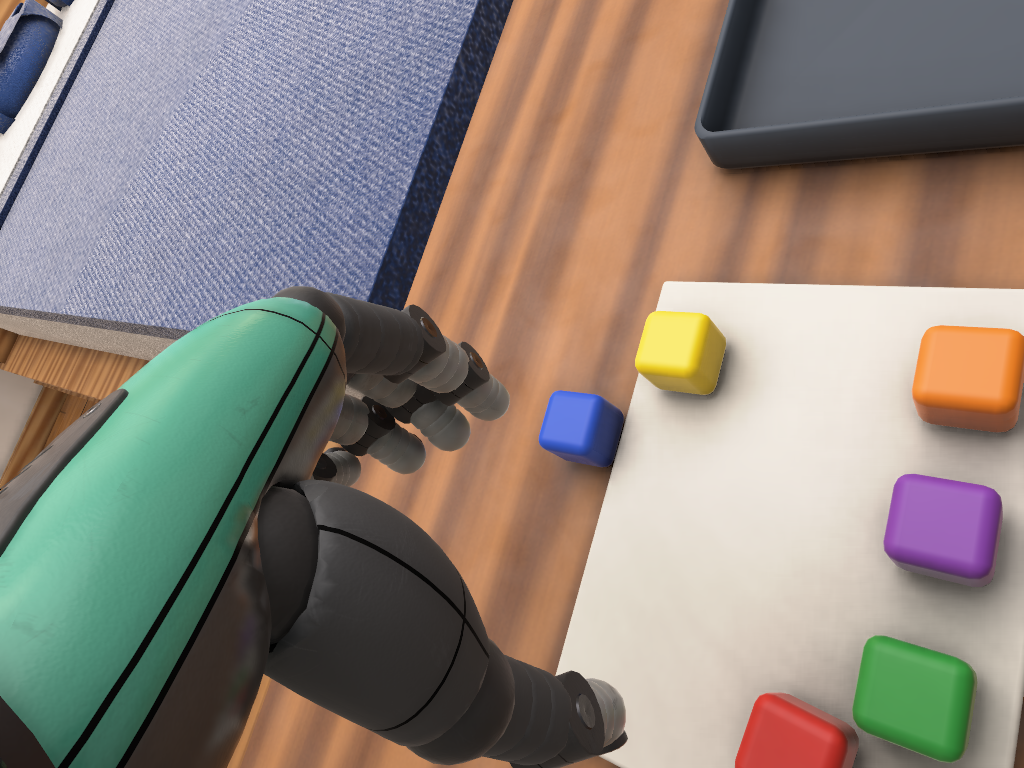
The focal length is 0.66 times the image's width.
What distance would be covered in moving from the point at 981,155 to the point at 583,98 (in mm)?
210

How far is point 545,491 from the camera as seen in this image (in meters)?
0.32

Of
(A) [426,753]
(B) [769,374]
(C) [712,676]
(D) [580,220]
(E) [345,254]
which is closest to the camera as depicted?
(A) [426,753]

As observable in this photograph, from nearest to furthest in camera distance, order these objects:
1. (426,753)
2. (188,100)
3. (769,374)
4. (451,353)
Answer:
1. (426,753)
2. (451,353)
3. (769,374)
4. (188,100)

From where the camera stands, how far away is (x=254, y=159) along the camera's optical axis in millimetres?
1015

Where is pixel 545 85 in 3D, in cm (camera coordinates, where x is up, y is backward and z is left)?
(18.4, -42.5, -2.1)

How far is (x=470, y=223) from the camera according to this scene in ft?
1.38

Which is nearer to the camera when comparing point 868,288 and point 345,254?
point 868,288

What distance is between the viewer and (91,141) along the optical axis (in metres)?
1.48

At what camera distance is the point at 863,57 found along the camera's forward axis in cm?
30.4

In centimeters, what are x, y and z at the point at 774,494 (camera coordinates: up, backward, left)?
(-4.1, -25.8, -9.8)

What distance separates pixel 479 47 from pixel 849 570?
30.78 inches

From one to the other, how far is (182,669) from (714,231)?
298mm

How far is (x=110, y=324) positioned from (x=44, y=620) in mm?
1265

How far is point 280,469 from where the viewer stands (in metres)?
0.10

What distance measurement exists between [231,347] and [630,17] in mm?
377

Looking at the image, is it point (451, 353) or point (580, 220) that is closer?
point (451, 353)

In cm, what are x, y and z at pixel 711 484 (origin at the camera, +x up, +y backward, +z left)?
(-4.0, -27.3, -7.9)

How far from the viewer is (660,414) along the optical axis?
0.970ft

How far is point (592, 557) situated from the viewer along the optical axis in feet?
0.95

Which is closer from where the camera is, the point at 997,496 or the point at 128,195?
the point at 997,496

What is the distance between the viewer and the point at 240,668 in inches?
3.14

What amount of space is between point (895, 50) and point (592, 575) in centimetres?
26.0
